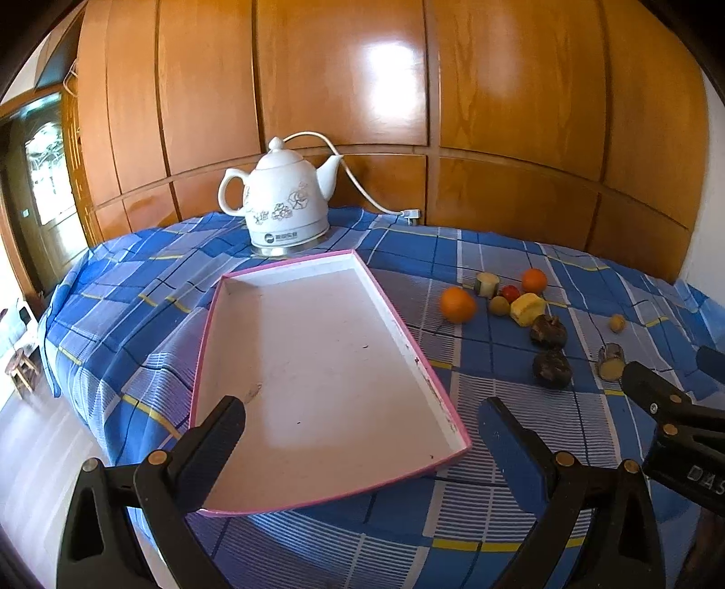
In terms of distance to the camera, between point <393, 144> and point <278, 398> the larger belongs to point <393, 144>.
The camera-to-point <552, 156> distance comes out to 15.0 inches.
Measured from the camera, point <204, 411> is 7.6 inches away.
